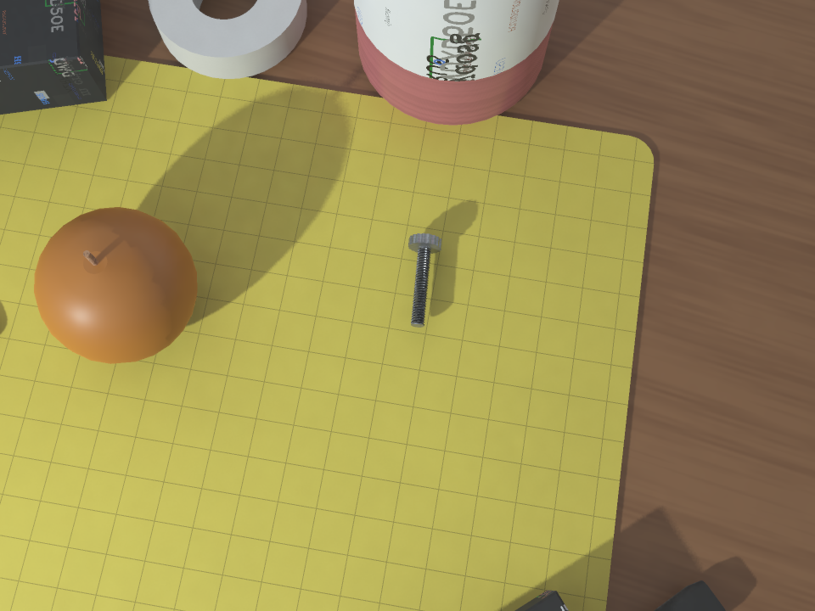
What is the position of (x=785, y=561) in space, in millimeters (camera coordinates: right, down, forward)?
(152, 103, 387)

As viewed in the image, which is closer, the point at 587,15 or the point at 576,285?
the point at 576,285

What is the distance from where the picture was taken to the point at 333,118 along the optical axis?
44.0cm

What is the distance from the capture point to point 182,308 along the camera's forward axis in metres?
0.378

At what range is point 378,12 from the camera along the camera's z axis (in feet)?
1.235

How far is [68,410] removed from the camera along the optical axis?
1.321ft

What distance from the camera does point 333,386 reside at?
0.405 meters

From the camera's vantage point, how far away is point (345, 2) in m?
0.459

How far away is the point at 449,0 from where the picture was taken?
346 millimetres

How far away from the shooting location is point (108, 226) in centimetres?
36.7

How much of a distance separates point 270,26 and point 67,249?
0.141m

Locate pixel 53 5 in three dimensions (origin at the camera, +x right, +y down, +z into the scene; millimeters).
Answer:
(-152, -129, 412)

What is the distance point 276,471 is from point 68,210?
150mm

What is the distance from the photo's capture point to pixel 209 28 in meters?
0.431

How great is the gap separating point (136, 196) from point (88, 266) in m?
0.078

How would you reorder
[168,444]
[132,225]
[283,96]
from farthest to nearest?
[283,96] > [168,444] > [132,225]

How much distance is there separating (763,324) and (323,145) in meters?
0.209

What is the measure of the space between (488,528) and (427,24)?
19.9cm

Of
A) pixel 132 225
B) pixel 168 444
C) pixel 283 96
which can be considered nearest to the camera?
pixel 132 225

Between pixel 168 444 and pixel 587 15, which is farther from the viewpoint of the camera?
pixel 587 15

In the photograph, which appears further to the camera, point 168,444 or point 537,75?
point 537,75

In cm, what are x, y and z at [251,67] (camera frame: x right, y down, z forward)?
(-7.1, -10.9, 43.9)
